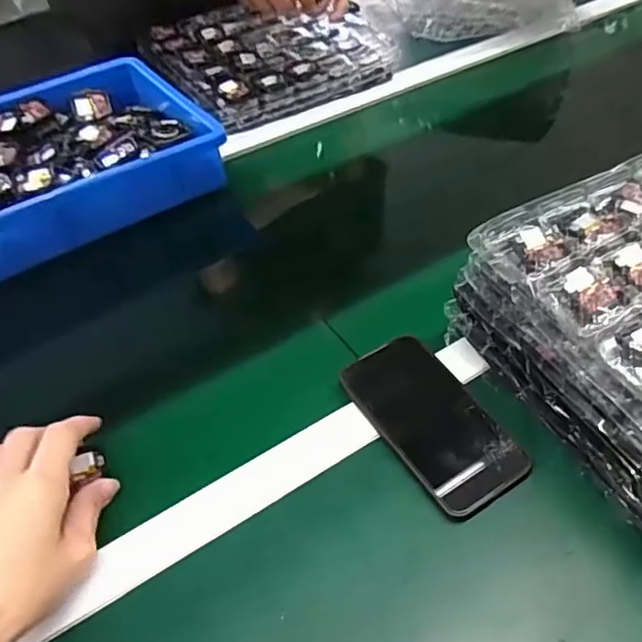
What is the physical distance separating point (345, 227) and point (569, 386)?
1.145 metres

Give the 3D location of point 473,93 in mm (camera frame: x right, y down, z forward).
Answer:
(255, -355, 979)

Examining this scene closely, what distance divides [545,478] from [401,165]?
1.171 meters

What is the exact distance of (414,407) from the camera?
0.448 metres

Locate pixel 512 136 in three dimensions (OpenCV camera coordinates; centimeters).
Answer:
(33.0, -30.2, 99.7)

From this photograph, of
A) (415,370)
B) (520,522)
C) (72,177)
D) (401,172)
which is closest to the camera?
(520,522)

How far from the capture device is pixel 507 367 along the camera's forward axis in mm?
427

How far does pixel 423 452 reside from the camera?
420mm

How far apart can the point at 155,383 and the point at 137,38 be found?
0.611 meters

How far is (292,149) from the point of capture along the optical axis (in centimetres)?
103.5

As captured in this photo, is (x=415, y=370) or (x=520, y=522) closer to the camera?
(x=520, y=522)

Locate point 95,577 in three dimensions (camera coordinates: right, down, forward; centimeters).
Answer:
(-14.4, 17.0, 39.1)

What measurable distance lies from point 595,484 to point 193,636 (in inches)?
11.37

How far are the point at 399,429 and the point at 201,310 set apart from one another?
94.5 centimetres

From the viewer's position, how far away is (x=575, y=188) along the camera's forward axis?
17.03 inches

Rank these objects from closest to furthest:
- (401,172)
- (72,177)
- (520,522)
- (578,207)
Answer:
(520,522) → (578,207) → (72,177) → (401,172)

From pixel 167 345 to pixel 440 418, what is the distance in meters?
0.930

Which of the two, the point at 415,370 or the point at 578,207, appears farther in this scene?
the point at 415,370

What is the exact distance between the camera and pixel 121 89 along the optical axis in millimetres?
826

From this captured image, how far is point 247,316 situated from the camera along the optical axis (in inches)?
54.93

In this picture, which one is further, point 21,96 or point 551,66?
point 551,66

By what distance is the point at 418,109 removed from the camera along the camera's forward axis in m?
1.040

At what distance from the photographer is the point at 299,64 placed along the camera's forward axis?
2.760 feet
